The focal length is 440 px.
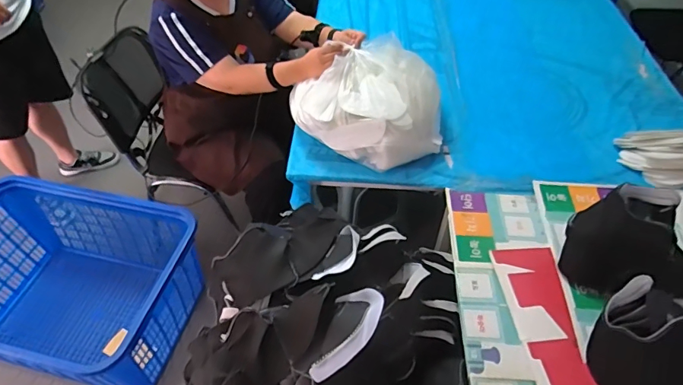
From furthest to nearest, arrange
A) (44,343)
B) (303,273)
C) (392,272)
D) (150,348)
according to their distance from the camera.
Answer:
(44,343) > (150,348) > (392,272) > (303,273)

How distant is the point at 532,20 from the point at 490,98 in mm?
614

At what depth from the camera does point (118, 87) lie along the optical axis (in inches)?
62.44

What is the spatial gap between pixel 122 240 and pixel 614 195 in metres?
1.648

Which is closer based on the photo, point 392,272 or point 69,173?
point 392,272

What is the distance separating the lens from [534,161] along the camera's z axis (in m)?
1.189

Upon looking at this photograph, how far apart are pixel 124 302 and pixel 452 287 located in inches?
52.87

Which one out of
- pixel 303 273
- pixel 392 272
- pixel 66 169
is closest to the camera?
pixel 303 273

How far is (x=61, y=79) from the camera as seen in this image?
5.856 feet

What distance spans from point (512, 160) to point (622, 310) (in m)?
0.516

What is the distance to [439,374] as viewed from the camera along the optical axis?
877mm

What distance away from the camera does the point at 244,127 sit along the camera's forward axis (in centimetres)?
145.5

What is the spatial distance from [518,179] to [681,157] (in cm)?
42.7

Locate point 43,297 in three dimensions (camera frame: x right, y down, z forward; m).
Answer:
(-1.157, 0.406, 1.721)

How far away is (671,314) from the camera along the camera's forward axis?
2.355 feet

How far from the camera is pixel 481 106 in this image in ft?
4.456

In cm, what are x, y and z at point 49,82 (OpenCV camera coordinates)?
(-115.5, -43.5, 175.4)

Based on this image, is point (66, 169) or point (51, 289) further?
point (66, 169)

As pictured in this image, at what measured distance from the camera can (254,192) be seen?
62.64 inches

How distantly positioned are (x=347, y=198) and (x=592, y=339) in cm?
96.9

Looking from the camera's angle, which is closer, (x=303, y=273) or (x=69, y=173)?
(x=303, y=273)

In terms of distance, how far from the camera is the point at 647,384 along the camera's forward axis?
75.9cm

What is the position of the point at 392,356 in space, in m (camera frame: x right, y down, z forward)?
(0.093, 0.303, 0.818)
